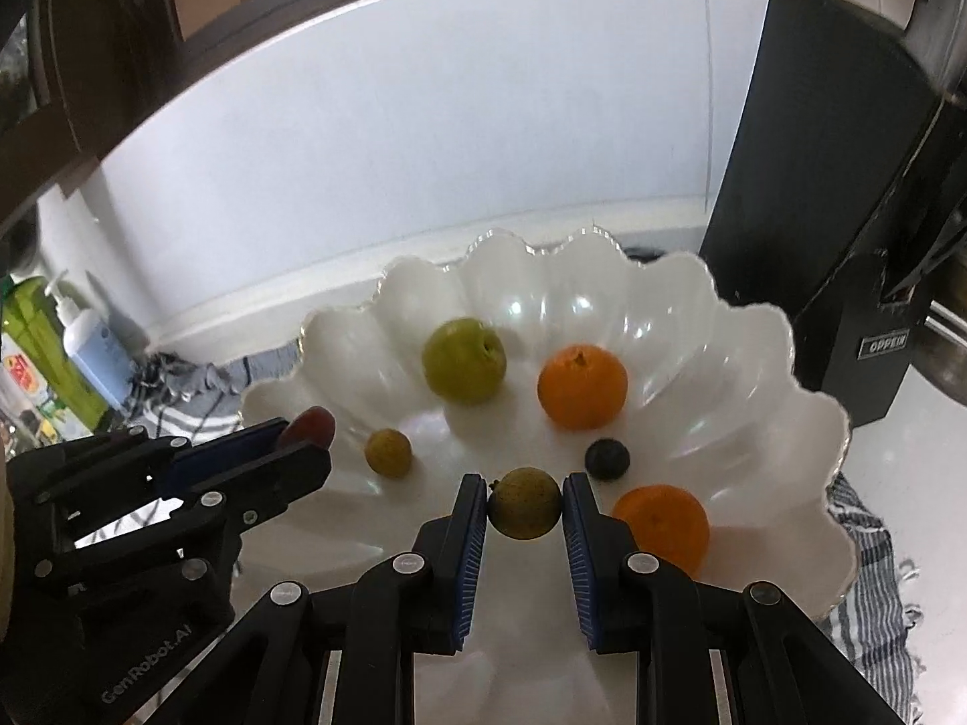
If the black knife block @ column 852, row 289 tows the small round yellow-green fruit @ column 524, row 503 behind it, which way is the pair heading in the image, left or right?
Right.

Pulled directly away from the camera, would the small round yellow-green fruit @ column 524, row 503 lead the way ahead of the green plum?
No.

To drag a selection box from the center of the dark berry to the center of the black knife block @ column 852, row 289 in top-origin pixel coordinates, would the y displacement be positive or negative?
Negative.

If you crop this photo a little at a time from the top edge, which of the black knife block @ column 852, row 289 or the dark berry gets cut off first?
The black knife block.

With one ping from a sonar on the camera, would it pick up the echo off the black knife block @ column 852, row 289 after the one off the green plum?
No.

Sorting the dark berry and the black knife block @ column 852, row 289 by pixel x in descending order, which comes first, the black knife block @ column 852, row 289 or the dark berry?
The black knife block.

